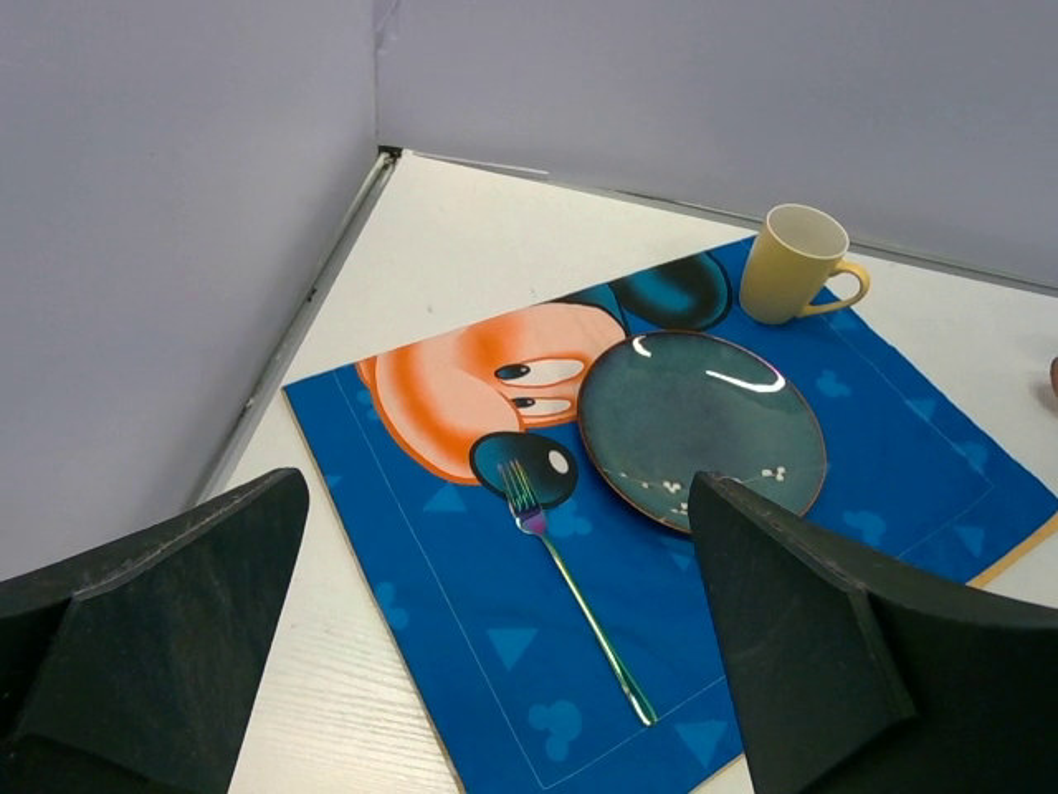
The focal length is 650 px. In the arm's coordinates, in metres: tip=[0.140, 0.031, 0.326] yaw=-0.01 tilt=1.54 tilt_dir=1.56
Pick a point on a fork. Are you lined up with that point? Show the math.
Fork: at (523, 503)
Where the gripper would land if lowered vertically: (456, 743)
Gap right in the image ≈ 0.040 m
Gap up in the image ≈ 0.171 m
Image right, in the arm's axes = (cos(yaw), sin(yaw)) = (cos(-0.01), sin(-0.01)) = (1.000, -0.010)
Image up, in the arm's axes = (-sin(yaw), cos(yaw)) = (0.010, 1.000)
Move = gap right × image right + gap up × image up = 0.040 × (1.000, -0.010) + 0.171 × (0.010, 1.000) = (0.042, 0.171) m
Goal = tip + move = (0.140, 0.031) + (0.042, 0.171) = (0.182, 0.202) m
Distance to move = √(0.042² + 0.171²) = 0.176 m
Lined up (within 0.02 m)? 0.176 ≥ 0.02, so no
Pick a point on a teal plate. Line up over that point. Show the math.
Teal plate: at (673, 406)
Where the gripper would land if lowered vertically: (456, 743)
Gap right in the image ≈ 0.174 m
Gap up in the image ≈ 0.274 m
Image right, in the arm's axes = (cos(yaw), sin(yaw)) = (cos(-0.01), sin(-0.01)) = (1.000, -0.010)
Image up, in the arm's axes = (-sin(yaw), cos(yaw)) = (0.010, 1.000)
Move = gap right × image right + gap up × image up = 0.174 × (1.000, -0.010) + 0.274 × (0.010, 1.000) = (0.177, 0.272) m
Goal = tip + move = (0.140, 0.031) + (0.177, 0.272) = (0.317, 0.303) m
Distance to move = √(0.177² + 0.272²) = 0.325 m
Lined up before the move (within 0.02 m)? 0.325 ≥ 0.02, so no
